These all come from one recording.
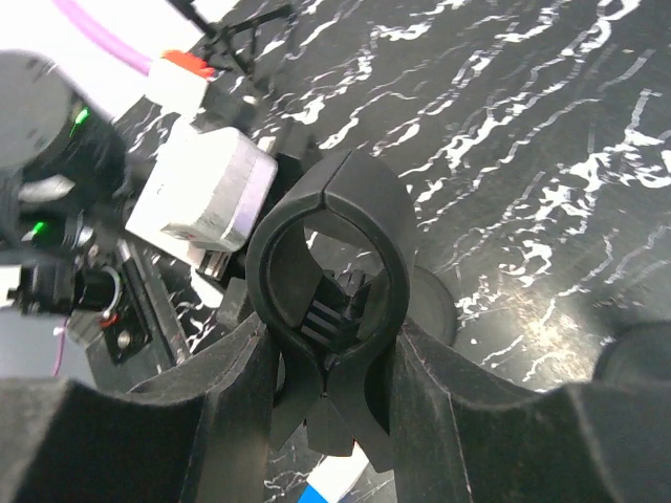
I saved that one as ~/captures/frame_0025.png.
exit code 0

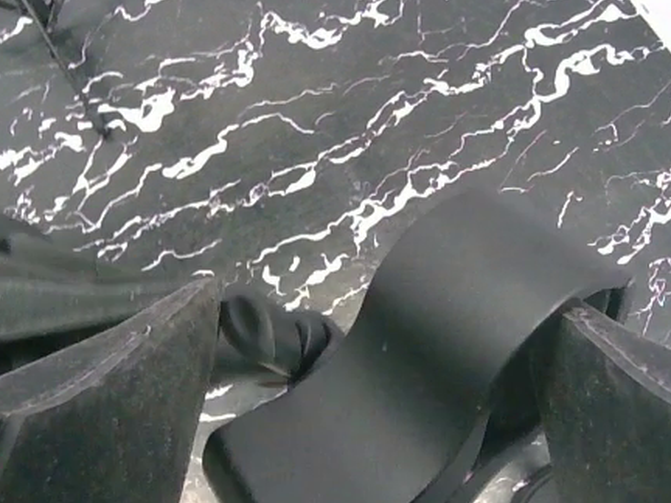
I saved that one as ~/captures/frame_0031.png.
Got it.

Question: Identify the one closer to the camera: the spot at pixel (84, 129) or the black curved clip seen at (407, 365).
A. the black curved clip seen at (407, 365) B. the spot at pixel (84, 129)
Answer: A.

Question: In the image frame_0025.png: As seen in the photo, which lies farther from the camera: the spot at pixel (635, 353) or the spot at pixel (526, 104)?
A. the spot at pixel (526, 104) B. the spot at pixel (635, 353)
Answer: A.

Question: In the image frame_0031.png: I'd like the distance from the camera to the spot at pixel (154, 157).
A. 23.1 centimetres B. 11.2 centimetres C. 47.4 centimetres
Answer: C.

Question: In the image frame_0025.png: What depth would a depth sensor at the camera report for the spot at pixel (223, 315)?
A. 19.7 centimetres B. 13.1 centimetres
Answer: A.

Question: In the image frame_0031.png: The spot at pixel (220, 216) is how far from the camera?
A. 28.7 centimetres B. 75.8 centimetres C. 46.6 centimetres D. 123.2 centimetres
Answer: C.

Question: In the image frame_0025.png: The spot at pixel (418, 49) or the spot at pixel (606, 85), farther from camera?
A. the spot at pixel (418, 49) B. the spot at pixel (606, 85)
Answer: A.

